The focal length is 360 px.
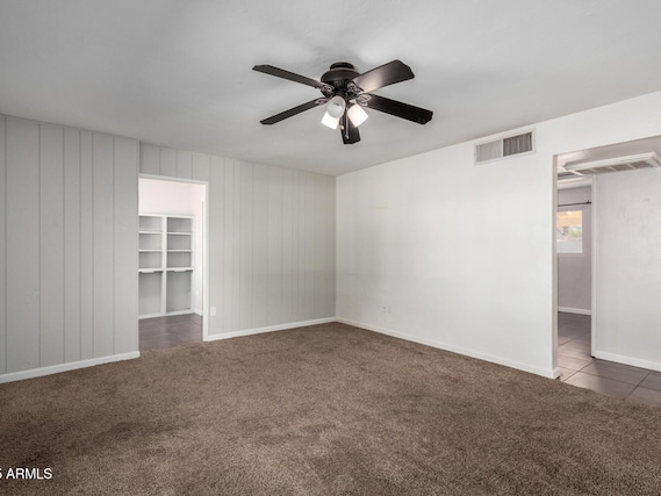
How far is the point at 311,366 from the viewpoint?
4016 mm

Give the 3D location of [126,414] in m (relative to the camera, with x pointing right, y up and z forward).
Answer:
(-1.60, -1.30, 2.90)

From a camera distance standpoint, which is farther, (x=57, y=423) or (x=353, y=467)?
(x=57, y=423)

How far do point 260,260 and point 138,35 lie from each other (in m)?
3.70

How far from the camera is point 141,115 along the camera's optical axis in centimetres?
360

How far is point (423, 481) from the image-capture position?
6.56 feet

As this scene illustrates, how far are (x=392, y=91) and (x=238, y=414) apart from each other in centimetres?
286

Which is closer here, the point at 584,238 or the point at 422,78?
the point at 422,78

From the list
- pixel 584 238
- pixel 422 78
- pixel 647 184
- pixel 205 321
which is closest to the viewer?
pixel 422 78

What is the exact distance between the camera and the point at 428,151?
4.83m

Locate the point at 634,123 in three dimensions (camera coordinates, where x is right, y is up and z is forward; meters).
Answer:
(2.61, 1.07, 3.04)

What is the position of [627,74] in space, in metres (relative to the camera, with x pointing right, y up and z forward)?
(2.20, 1.28, 2.63)

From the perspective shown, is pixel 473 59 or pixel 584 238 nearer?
pixel 473 59

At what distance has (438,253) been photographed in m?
4.72

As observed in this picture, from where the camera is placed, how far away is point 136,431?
103 inches

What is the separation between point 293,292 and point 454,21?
4.59 m

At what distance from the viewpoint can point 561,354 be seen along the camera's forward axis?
4432 mm

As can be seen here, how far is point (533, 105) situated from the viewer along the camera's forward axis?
3.22 m

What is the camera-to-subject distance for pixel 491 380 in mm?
3521

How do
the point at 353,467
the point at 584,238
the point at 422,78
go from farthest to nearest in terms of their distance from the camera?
the point at 584,238, the point at 422,78, the point at 353,467

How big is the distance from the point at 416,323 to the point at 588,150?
285 cm

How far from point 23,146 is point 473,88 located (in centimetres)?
434

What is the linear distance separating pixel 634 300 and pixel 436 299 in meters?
2.20
